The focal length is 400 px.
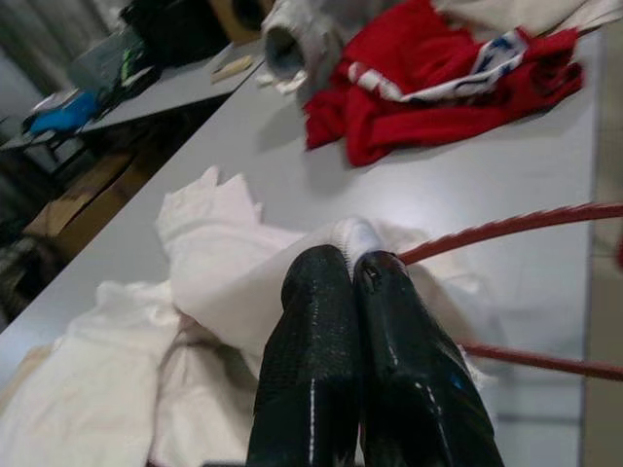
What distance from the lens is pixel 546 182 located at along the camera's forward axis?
0.362 metres

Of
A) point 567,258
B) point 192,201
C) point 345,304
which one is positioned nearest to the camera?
point 345,304

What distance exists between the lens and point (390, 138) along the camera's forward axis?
18.81 inches

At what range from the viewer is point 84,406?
0.272 meters

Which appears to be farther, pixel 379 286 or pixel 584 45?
pixel 584 45

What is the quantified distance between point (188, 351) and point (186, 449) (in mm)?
102

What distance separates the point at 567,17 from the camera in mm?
516

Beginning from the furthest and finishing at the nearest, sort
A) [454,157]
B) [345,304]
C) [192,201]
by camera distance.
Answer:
[192,201] → [454,157] → [345,304]

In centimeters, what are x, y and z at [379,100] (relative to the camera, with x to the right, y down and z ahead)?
(8.3, -17.3, 50.8)

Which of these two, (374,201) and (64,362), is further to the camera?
(374,201)

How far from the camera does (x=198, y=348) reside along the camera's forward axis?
0.350 metres

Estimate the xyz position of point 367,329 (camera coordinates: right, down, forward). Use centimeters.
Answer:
(0.9, 1.6, 6.6)

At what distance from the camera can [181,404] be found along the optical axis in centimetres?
28.2

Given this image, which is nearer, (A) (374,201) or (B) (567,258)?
(B) (567,258)

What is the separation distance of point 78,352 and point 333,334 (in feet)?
1.025

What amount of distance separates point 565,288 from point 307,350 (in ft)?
0.944

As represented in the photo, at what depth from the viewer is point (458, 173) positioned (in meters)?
0.417

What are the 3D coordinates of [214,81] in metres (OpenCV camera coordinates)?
(-0.258, -0.401, 1.027)

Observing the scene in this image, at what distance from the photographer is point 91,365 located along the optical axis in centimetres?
29.5

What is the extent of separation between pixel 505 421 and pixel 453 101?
1.138ft

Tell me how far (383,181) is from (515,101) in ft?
0.530

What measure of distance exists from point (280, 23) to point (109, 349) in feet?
1.347

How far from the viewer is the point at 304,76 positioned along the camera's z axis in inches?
22.36
